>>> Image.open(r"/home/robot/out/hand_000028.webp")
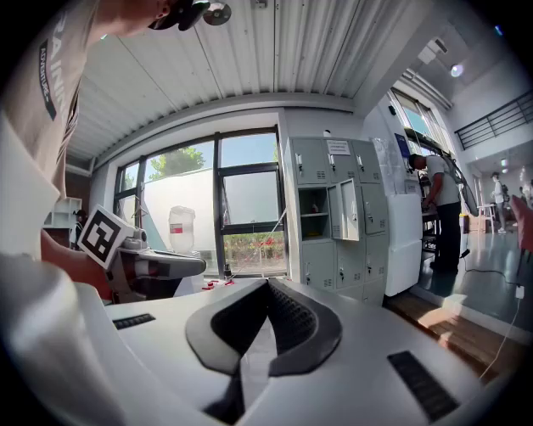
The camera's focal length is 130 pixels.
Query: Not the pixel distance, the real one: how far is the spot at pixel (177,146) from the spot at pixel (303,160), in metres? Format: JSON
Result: {"estimate_m": 2.199}
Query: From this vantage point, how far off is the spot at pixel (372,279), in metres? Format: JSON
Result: {"estimate_m": 0.893}
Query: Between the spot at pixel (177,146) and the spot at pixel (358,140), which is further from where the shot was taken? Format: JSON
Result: {"estimate": "spot at pixel (177,146)"}
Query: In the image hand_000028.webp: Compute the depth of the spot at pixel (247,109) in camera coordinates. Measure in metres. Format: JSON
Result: {"estimate_m": 1.521}
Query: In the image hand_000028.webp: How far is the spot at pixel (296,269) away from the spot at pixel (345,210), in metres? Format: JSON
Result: {"estimate_m": 0.641}
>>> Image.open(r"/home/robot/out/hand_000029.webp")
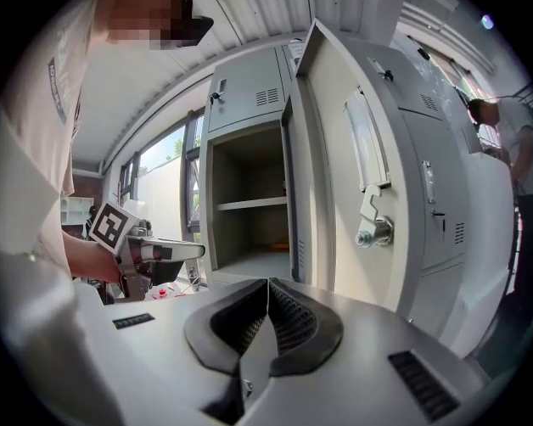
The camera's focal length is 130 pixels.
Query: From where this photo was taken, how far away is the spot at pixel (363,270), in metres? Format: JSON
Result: {"estimate_m": 0.094}
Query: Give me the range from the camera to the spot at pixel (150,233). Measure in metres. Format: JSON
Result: {"estimate_m": 0.199}
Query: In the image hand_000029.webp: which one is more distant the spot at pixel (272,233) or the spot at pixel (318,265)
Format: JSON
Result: {"estimate": "spot at pixel (272,233)"}
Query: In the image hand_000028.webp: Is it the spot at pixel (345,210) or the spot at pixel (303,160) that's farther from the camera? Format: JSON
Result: {"estimate": "spot at pixel (303,160)"}
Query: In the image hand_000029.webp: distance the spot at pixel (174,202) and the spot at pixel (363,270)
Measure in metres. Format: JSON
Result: {"estimate_m": 1.861}
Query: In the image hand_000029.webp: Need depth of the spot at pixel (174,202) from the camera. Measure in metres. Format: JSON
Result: {"estimate_m": 1.444}
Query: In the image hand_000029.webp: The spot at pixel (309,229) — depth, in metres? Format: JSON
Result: {"estimate_m": 0.184}
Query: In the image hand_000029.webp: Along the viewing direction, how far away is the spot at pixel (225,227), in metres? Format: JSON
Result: {"estimate_m": 0.451}
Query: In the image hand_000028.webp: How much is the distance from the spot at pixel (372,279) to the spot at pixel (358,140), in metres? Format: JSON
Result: {"estimate_m": 1.340}
